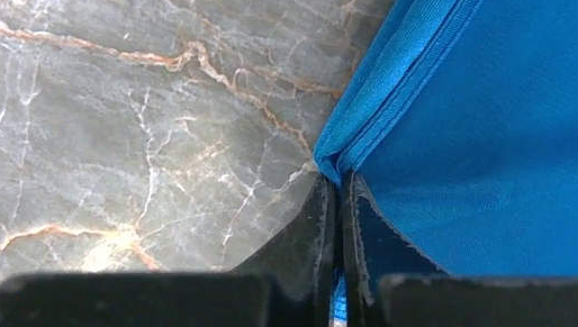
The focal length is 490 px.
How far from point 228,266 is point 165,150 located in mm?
47

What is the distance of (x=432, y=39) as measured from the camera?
12.7 cm

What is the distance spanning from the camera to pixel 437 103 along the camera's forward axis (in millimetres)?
138

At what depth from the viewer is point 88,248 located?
163 mm

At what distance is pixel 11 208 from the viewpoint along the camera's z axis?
0.15 metres

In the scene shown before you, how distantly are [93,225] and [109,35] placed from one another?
0.06 metres

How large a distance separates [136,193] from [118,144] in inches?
0.67

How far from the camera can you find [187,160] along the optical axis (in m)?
0.15

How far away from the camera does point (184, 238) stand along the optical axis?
16.2 centimetres

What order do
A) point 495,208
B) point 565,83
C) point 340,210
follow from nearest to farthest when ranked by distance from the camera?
1. point 340,210
2. point 565,83
3. point 495,208

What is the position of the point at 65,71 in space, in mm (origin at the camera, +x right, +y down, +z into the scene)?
(-59, -25, 135)

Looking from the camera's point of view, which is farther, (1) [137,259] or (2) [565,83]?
(1) [137,259]

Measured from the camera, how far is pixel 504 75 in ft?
0.44

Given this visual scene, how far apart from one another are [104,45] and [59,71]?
1.4 cm

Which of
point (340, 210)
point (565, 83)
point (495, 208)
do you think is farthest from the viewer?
point (495, 208)

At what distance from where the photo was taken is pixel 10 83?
0.14 metres

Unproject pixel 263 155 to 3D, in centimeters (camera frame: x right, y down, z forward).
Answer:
(-0.7, -0.3, 14.8)

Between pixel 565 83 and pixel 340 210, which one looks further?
pixel 565 83

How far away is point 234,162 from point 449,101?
0.217 feet

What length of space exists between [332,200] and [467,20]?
0.06m

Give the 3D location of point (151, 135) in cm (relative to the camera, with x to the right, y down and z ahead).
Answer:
(-3.9, -0.8, 14.4)

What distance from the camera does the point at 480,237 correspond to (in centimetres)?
16.2
